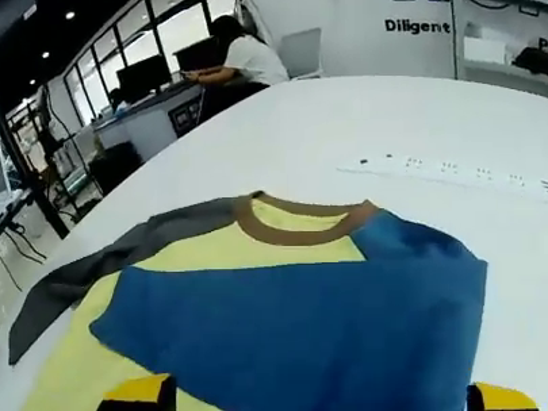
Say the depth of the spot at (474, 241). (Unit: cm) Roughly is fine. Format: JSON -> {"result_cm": 22}
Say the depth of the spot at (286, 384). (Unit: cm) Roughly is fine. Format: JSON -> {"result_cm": 15}
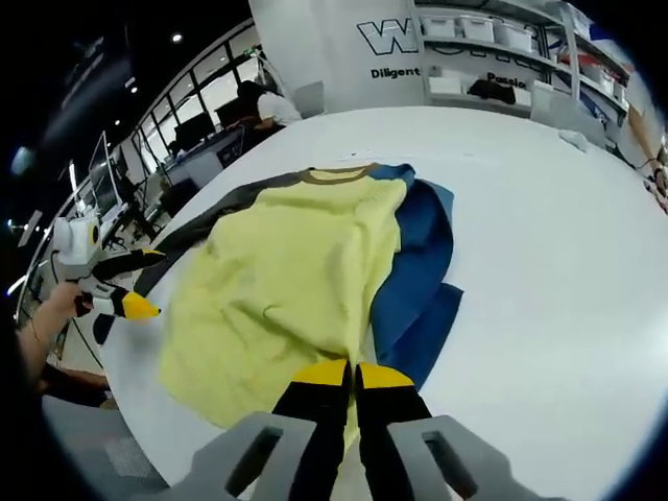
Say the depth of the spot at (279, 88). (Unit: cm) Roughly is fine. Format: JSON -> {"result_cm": 169}
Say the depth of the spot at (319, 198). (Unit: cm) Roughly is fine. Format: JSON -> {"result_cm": 28}
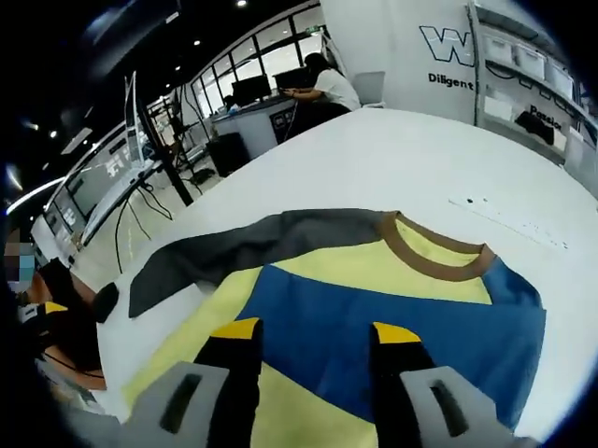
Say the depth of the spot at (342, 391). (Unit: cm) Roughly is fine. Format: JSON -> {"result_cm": 14}
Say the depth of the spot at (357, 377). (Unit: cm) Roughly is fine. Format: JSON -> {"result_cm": 15}
